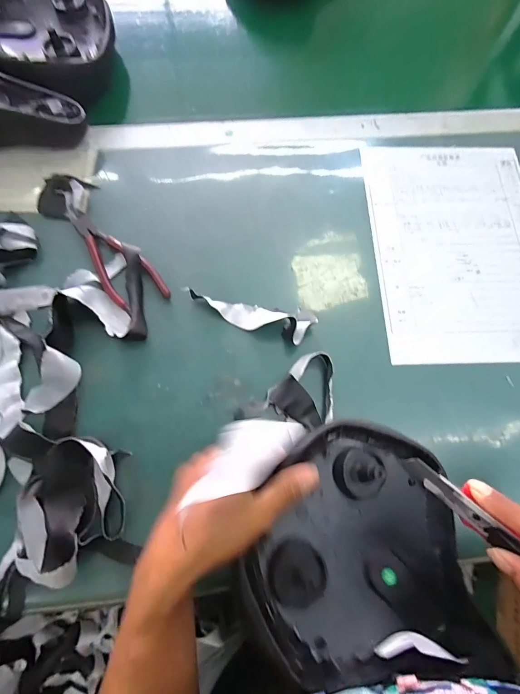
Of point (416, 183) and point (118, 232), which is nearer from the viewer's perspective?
point (118, 232)

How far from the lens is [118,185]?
0.43 m

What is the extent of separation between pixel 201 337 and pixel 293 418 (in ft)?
0.42

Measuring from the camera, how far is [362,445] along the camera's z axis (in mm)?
295

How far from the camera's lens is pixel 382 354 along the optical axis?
39.5 centimetres

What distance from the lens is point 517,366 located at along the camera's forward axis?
36.8 cm

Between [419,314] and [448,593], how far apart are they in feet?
0.86

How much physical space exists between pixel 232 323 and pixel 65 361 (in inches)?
6.63

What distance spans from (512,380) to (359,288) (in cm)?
18.6

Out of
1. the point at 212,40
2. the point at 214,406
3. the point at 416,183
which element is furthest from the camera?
the point at 212,40

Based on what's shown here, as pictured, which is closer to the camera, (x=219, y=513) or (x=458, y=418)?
(x=219, y=513)

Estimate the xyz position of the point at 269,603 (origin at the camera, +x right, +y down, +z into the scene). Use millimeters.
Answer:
(6, 176, 241)

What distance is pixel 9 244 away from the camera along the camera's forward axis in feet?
1.26

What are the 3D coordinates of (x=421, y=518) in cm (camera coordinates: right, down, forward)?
(13.1, 13.9, 28.5)

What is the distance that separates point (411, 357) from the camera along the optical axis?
382 millimetres

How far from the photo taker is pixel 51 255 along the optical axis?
1.347 ft

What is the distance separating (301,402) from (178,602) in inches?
7.50

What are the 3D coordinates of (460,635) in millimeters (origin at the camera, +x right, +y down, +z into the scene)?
(155, 222, 271)

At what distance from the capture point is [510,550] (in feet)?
0.80

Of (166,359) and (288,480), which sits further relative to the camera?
(166,359)

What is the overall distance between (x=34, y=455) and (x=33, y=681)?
1.888ft

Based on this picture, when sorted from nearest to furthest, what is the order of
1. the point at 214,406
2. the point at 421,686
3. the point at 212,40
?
the point at 421,686 < the point at 214,406 < the point at 212,40

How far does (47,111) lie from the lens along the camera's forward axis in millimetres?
408
